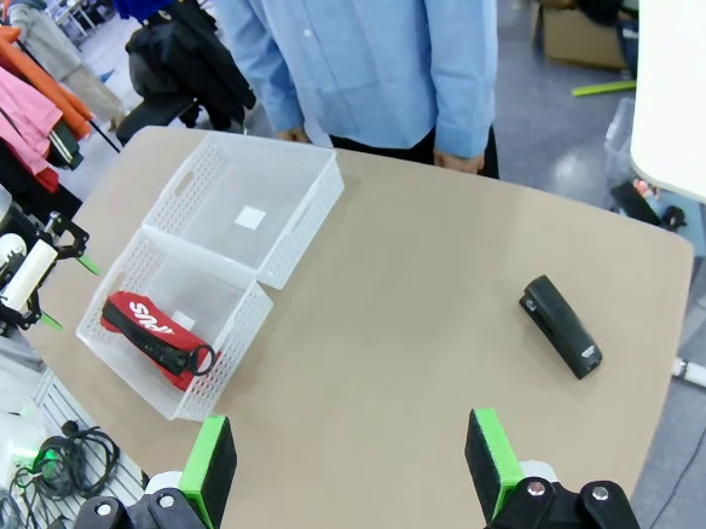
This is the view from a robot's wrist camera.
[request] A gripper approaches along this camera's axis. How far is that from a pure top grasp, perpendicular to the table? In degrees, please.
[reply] 35
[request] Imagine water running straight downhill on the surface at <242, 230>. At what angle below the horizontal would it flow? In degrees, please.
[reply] 1
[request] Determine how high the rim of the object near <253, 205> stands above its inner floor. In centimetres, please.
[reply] 7
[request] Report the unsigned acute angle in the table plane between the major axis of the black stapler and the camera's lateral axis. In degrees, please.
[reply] 63
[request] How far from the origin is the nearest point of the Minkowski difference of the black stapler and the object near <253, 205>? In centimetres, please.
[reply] 30
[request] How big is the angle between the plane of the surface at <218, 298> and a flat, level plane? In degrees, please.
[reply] 1
